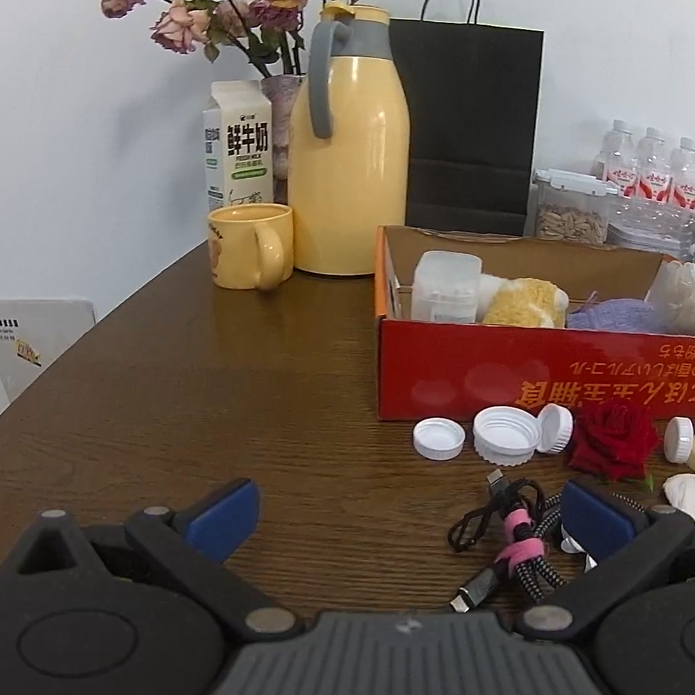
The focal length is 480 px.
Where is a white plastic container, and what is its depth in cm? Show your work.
Pixel: (447, 277)
Edge pixels: (413, 283), (477, 291)
Size in the image = √((477 − 413)² + (291 − 283)²) = 64 px
True size ≈ 4.1 cm
Distance from the camera = focal length × true size / size in the image = 480 × 4.1 / 64 = 30.7 cm
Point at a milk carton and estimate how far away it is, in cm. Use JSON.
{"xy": [239, 114], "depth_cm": 50.2}
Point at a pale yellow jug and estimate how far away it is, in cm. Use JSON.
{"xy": [351, 117], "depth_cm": 43.9}
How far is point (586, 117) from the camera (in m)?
0.643
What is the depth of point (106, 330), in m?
0.387
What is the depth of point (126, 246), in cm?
76.3
